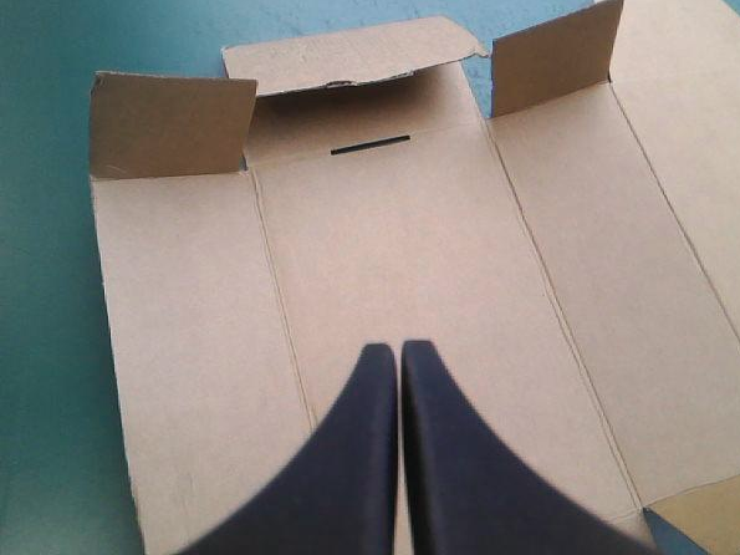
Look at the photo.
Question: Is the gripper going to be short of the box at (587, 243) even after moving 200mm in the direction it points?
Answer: Yes.

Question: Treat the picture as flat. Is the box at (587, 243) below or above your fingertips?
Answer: Above.

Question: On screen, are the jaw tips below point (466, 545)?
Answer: No.

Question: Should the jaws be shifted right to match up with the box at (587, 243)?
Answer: Yes.

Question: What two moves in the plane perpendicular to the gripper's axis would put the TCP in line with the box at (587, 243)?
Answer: 137mm to the right and 93mm down.

